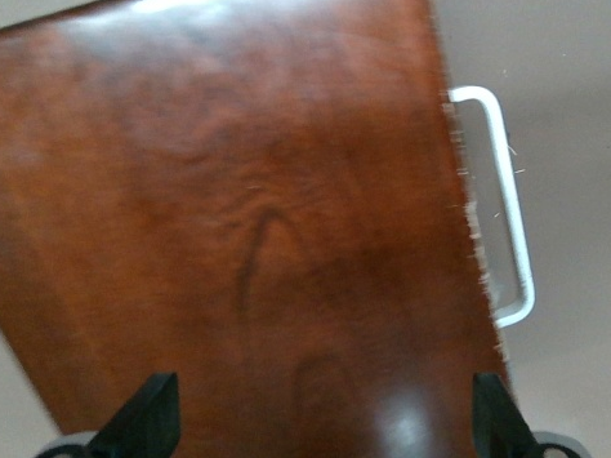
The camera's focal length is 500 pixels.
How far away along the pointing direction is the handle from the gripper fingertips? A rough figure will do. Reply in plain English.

32 centimetres forward.

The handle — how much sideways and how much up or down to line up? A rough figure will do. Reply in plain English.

You'd go 16 centimetres to the right and 4 centimetres up.

